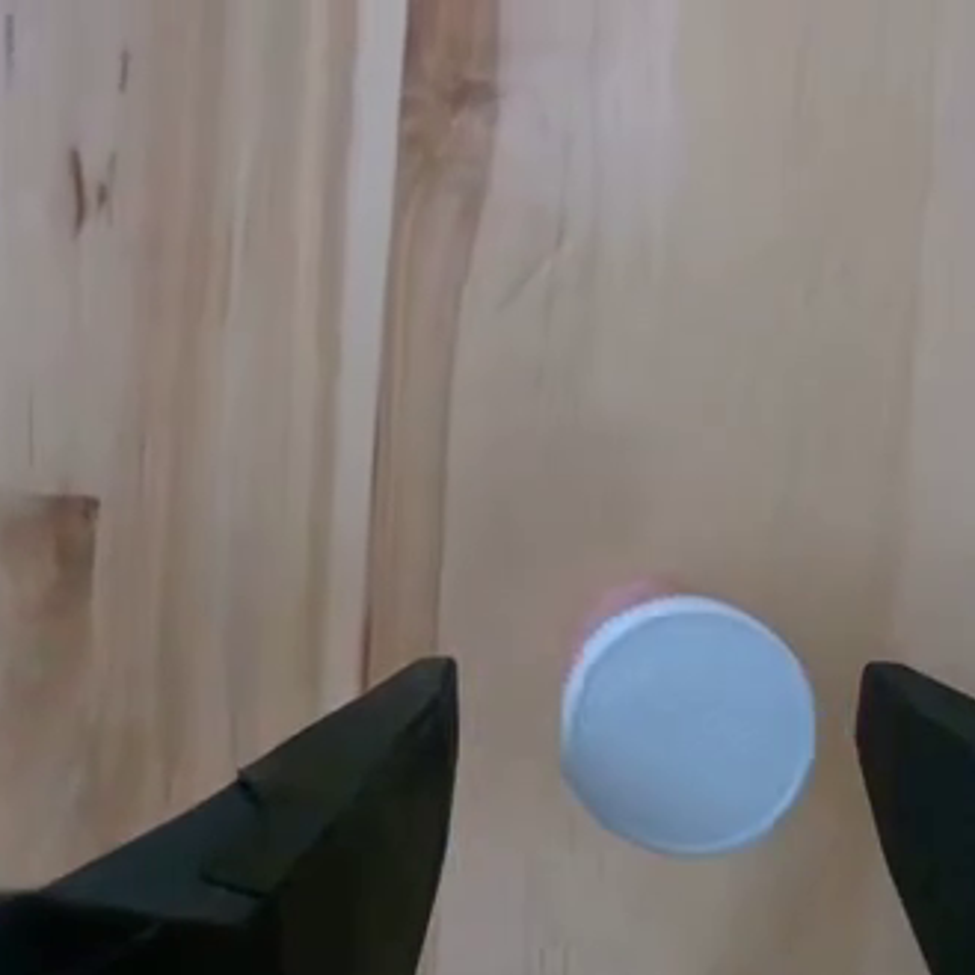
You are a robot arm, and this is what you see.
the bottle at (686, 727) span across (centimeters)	2.6
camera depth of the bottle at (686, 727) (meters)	0.099
